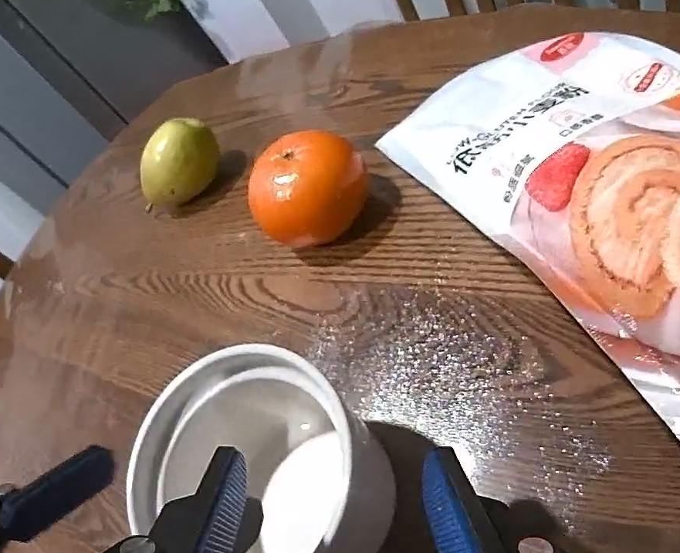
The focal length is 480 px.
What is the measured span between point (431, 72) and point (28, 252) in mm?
459

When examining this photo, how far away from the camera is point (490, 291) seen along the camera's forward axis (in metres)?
0.20

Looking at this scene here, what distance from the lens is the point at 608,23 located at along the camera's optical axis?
257mm

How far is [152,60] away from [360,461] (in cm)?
130.3

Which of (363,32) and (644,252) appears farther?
(363,32)

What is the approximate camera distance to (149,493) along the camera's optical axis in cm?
14.3

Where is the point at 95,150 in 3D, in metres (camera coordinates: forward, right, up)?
(1.113, -0.638, 0.350)

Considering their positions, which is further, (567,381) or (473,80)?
(473,80)

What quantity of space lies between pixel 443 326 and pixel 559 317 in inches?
1.93

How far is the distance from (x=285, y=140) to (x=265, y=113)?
0.15m

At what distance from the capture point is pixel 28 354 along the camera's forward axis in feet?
1.13

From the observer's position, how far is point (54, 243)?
1.426 ft

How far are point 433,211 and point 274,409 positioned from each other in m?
0.12

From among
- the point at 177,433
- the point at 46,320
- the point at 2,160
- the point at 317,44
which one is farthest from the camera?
the point at 2,160

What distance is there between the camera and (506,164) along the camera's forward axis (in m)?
0.19

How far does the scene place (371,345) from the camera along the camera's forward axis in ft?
0.68

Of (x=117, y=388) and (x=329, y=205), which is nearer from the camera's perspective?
(x=329, y=205)

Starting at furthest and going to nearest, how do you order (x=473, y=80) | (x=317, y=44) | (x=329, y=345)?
(x=317, y=44) → (x=473, y=80) → (x=329, y=345)

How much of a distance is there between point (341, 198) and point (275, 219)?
34 mm

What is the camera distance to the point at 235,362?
0.507 feet

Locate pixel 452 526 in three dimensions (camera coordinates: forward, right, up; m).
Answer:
(0.088, 0.024, -0.052)

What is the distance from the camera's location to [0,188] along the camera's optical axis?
149.4 cm

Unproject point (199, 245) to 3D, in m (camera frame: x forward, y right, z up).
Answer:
(0.303, -0.092, 0.022)
